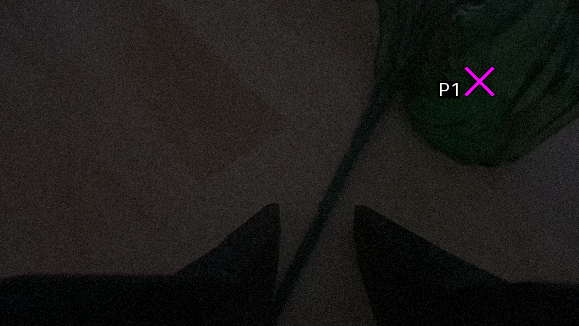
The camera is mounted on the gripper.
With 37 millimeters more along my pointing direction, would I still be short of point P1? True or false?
False
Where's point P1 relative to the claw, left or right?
Right
